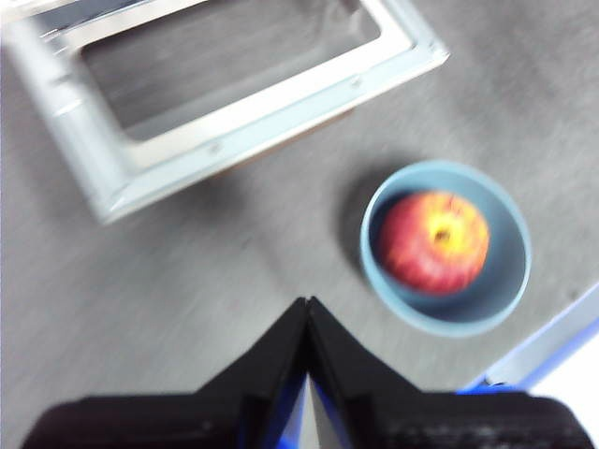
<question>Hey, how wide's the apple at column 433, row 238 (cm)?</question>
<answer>7.2</answer>
